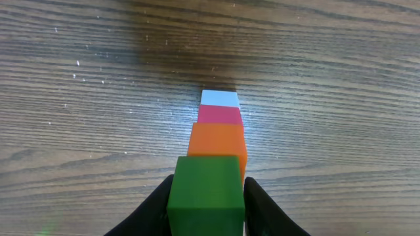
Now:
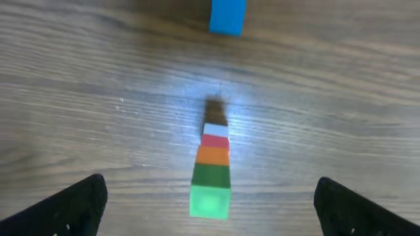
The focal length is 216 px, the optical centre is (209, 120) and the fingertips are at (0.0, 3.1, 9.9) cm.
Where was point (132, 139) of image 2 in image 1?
[103, 119]
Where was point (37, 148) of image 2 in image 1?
out of view
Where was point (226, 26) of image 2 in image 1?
out of view
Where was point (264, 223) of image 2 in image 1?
[287, 213]
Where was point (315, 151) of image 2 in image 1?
[359, 119]
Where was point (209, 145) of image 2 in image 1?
[210, 121]
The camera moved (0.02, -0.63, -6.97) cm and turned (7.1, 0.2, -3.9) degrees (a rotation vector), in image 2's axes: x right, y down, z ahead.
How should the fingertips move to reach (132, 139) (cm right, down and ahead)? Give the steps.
Match in image 1: (103, 119)
Lens distortion: small
Corrected for the turn = (103, 119) rotated by (-7.1, -0.2, 3.9) degrees = (101, 139)
Shift in x = 101 - 132 = -31 px
Pixels from centre = 101 - 209 = -108 px
Depth = (focal length * move right - pixels from centre * move ahead) / shift = (216 * 0.02 - (-108) * (-6.97)) / (-31) = (4.32 - 752.76) / (-31) = -748.44 / (-31) = 24.1 cm
Right of the camera = (x - centre x) * depth / focal length = (132 - 209) * 24.1 / 216 = -8.6 cm
Down from the camera = (y - centre y) * depth / focal length = (139 - 120) * 24.1 / 216 = 2.1 cm
Offset = (right, down, depth) - fingertips = (-8.6, 2.1, 24.1) - (0.0, 3.1, 9.9) = (-8.6, -1.0, 14.2) cm
Is that point where the fingertips would close? no
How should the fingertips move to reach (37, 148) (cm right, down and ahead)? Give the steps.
Match in image 1: out of view, so can't triangulate
Depth ≈ 24.9 cm
Right of the camera ≈ -20.1 cm
Down from the camera ≈ 3.3 cm
Offset = (right, down, depth) - fingertips = (-20.1, 3.3, 24.9) - (0.0, 3.1, 9.9) = (-20.1, 0.2, 15.0) cm
Is that point where the fingertips would close? no
